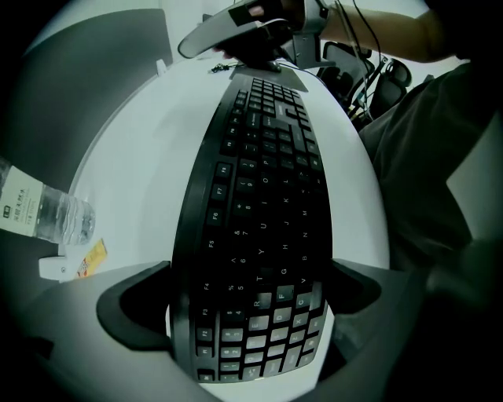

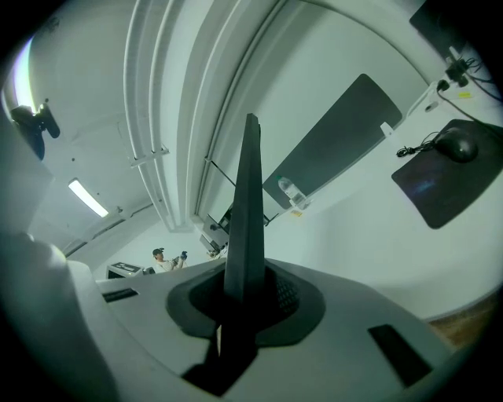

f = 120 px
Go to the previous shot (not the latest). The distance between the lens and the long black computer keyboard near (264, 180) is 4.7 in.
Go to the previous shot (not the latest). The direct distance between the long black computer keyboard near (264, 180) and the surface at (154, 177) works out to 5.2 in.
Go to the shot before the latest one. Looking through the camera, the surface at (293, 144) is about 5.3 in away.
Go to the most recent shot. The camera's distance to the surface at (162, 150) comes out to 41.6 in.
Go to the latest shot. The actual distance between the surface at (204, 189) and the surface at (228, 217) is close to 24.9 in.
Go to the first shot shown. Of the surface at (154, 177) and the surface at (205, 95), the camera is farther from the surface at (205, 95).
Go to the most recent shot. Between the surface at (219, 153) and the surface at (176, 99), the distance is 28.1 in.
